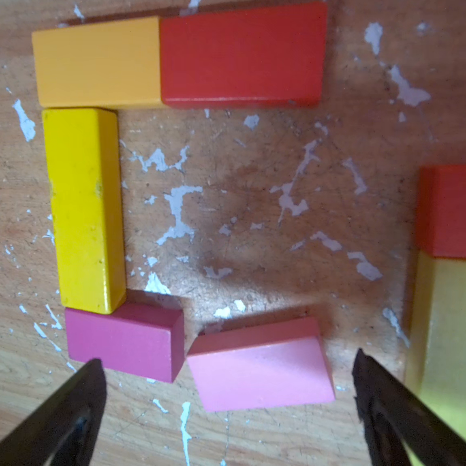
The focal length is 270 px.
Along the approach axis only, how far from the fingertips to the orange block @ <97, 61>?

6.4 centimeters

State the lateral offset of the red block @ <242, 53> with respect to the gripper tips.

right by 0.3 centimeters

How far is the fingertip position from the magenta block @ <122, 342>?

6.7 centimeters

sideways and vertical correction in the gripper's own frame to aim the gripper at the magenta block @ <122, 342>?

left by 5.4 centimeters / down by 2.3 centimeters

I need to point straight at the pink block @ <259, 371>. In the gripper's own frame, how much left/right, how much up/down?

right by 1.2 centimeters / down by 2.2 centimeters

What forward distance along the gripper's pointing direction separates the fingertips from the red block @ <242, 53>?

4.9 centimeters

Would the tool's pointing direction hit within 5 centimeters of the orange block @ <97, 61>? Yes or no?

no

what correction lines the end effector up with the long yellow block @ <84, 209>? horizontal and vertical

left by 6.9 centimeters / up by 3.4 centimeters

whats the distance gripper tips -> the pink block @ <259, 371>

3.0 centimeters

